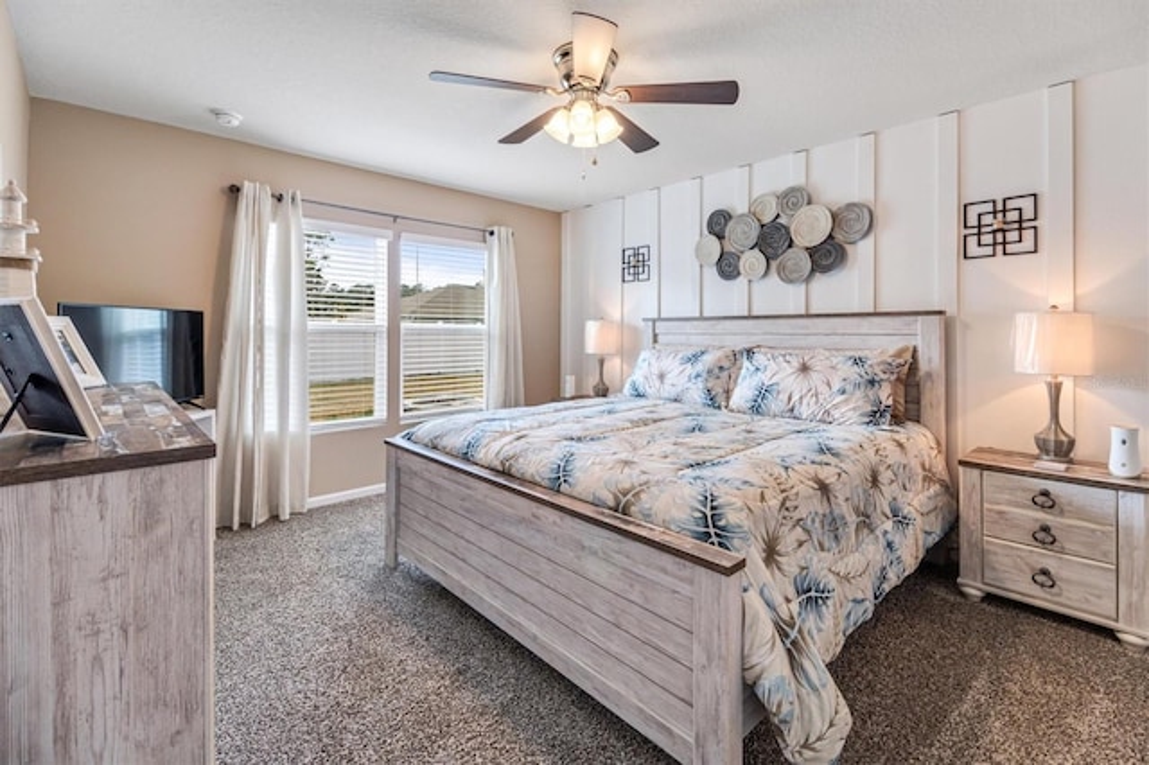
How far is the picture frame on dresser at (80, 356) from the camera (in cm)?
172.4
